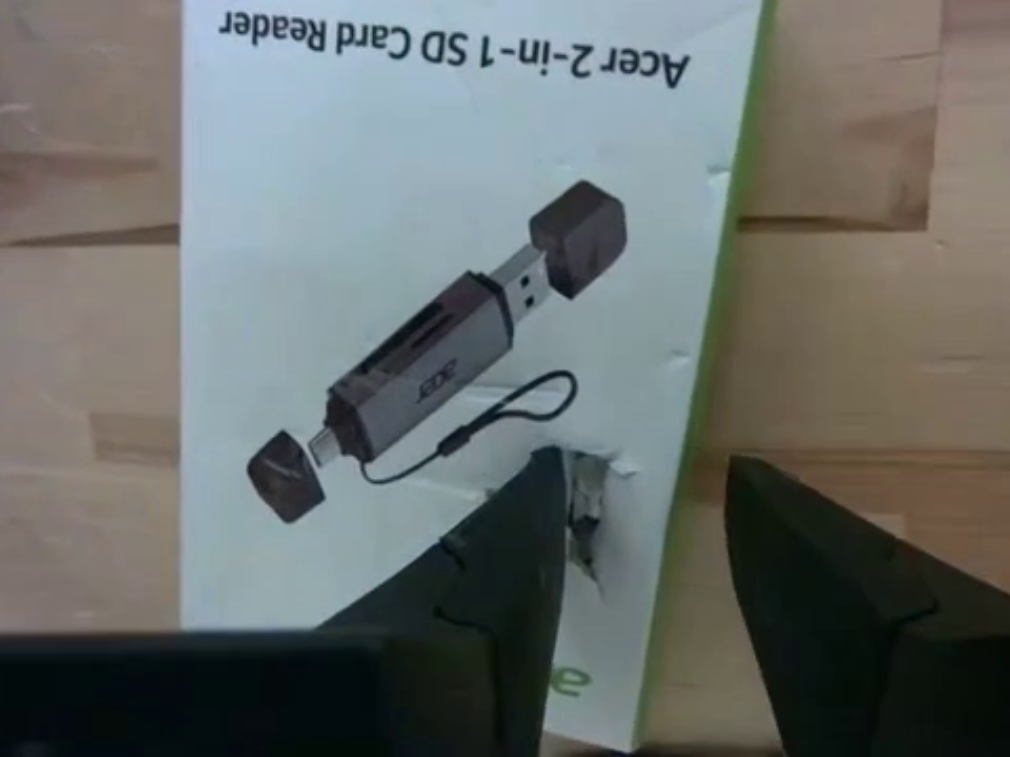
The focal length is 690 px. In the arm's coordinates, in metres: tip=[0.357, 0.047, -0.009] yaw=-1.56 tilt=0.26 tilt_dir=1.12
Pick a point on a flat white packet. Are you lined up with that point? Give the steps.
Flat white packet: at (409, 274)
Where the gripper would land: (659, 491)
Gap right in the image ~ -0.037 m
Gap up in the image ~ 0.034 m
Image right, in the arm's axes = (cos(yaw), sin(yaw)) = (cos(-1.56), sin(-1.56)) = (0.011, -1.000)
Image up, in the arm's axes = (-sin(yaw), cos(yaw)) = (1.000, 0.011)
Move = gap right * image right + gap up * image up = -0.037 * (0.011, -1.000) + 0.034 * (1.000, 0.011) = (0.034, 0.037) m
New position = tip + move = (0.357, 0.047) + (0.034, 0.037) = (0.391, 0.084) m
Length of the move = sqrt(0.034**2 + 0.037**2) = 0.050 m
Lined up (within 0.02 m)? 0.050 >= 0.02, so no
